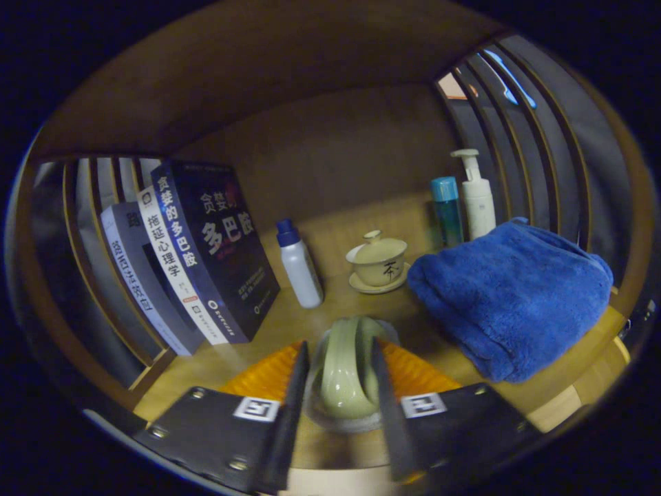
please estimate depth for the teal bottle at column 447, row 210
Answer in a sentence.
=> The depth is 285 mm.
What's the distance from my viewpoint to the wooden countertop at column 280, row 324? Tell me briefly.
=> Approximately 288 mm.
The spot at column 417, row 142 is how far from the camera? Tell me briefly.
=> Looks like 332 mm.
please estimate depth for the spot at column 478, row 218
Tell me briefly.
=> 279 mm or so.
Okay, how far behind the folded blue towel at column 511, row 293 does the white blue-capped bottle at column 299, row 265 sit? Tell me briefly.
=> Roughly 163 mm.
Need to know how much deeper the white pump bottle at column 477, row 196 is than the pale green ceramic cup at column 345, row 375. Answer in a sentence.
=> I'd say 154 mm.
